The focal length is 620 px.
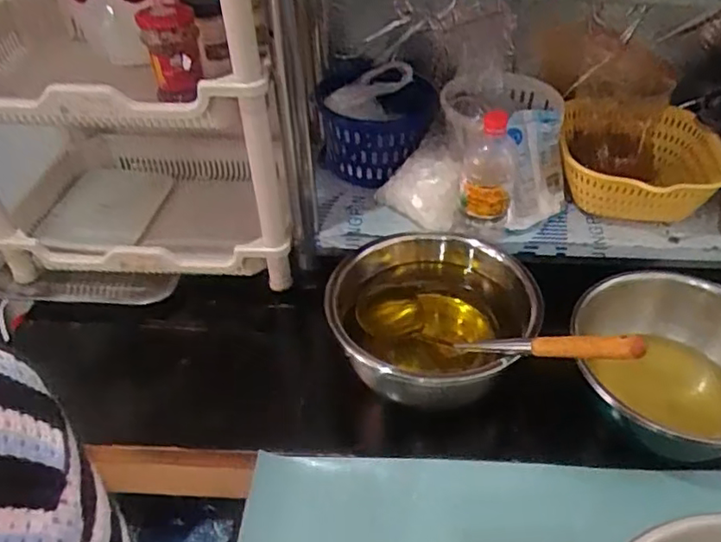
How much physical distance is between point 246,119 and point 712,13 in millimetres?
715

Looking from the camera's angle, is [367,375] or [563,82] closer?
[367,375]

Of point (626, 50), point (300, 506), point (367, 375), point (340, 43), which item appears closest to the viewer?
point (300, 506)

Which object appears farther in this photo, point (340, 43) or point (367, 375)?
point (340, 43)

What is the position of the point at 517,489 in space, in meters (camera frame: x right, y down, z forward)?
(0.171, 0.238, 0.654)

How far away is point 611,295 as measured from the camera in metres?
0.79

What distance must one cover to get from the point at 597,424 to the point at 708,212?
0.40m

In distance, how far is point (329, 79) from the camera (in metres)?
0.98

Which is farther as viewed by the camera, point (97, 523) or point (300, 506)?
point (300, 506)

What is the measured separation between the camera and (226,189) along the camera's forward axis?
1099 mm

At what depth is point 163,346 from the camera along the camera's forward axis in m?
0.85

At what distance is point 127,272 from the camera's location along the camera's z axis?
0.94m

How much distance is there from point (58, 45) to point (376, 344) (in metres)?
0.62

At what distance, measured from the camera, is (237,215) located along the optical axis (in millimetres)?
1041

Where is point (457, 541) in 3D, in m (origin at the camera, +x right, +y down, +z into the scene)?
(0.102, 0.283, 0.633)

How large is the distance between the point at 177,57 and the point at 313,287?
34.2 centimetres

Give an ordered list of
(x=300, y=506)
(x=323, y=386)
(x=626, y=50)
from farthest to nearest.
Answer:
(x=626, y=50) → (x=323, y=386) → (x=300, y=506)

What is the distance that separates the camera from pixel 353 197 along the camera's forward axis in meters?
0.93

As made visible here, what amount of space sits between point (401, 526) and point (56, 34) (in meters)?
0.81

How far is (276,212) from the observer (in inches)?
34.05

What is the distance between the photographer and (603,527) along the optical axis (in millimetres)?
622

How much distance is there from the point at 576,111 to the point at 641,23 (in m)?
0.15

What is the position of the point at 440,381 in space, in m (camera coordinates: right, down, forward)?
(0.085, 0.117, 0.646)
